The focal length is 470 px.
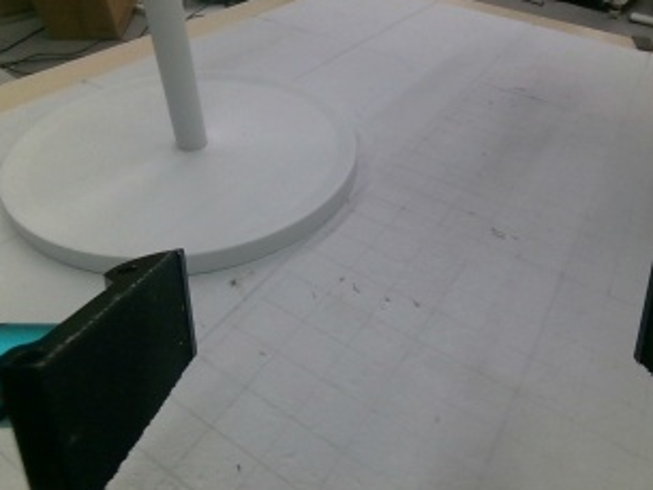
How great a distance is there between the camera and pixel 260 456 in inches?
6.80

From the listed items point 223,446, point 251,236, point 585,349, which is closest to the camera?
point 223,446

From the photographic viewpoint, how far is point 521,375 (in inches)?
7.68

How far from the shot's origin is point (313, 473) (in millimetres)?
168

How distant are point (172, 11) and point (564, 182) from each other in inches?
10.12

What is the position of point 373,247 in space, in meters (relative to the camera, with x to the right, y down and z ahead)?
(0.026, 0.001, 0.253)

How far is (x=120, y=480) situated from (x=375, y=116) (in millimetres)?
286

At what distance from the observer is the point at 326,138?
12.36 inches

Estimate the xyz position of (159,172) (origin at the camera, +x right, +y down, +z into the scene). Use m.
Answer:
(-0.098, -0.043, 0.284)

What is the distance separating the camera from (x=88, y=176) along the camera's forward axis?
0.918ft

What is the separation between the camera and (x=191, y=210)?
0.258 metres

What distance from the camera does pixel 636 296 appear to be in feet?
0.743

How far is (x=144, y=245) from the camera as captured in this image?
0.781ft

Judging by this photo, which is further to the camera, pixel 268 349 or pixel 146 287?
pixel 268 349

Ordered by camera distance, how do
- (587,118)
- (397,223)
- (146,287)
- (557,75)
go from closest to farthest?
(146,287) → (397,223) → (587,118) → (557,75)

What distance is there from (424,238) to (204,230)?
0.119 m

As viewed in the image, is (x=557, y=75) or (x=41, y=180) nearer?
(x=41, y=180)

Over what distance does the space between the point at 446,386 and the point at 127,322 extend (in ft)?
0.483

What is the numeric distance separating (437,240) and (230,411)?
0.141 metres

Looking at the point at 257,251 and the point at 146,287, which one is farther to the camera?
the point at 257,251

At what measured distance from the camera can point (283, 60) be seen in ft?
1.413

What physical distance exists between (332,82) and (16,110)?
0.239 meters

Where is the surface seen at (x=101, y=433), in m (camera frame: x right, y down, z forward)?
(-0.033, 0.028, 0.072)
